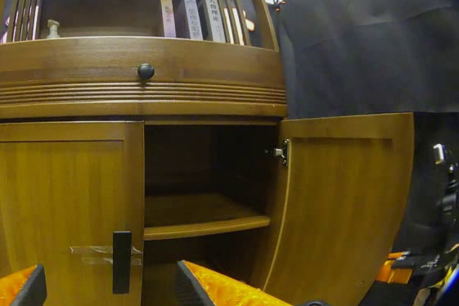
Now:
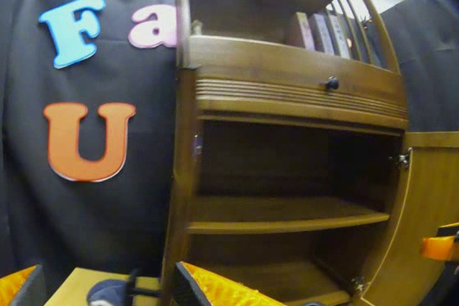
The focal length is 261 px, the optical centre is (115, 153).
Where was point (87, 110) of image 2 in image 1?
out of view
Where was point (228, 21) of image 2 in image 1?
[91, 16]
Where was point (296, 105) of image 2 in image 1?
[97, 99]
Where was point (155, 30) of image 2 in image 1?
hidden
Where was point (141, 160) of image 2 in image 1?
hidden
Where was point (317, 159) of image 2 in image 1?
[189, 151]
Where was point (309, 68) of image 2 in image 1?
[121, 56]
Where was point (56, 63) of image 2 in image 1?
out of view
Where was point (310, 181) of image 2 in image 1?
[183, 174]
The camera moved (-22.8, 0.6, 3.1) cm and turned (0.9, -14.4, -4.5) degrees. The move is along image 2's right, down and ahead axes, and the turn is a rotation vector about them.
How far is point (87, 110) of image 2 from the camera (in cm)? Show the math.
Same point in image 1: out of view, so can't triangulate
Depth ≈ 88.9 cm
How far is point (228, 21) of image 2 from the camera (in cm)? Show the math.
Same point in image 1: (91, 16)
Lens distortion: too large to triangulate
Depth ≈ 71.7 cm
